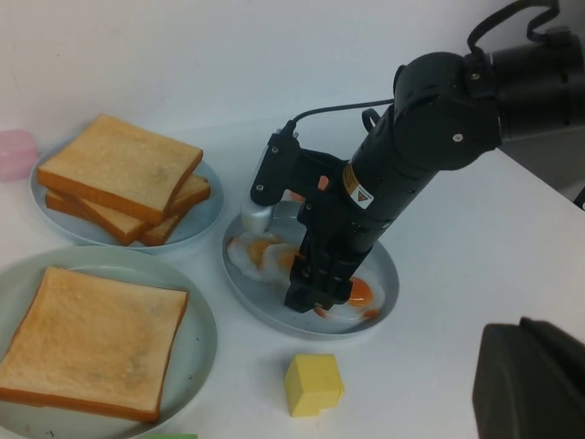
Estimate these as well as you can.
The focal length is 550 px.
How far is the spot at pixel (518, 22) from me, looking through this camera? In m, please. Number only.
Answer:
0.939
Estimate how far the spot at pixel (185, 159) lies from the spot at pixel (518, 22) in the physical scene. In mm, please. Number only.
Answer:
669
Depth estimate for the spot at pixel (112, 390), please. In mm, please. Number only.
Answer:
388
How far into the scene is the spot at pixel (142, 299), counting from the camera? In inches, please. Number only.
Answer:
17.8
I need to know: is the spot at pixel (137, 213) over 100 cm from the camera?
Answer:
No
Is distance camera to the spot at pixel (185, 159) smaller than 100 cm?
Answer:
Yes
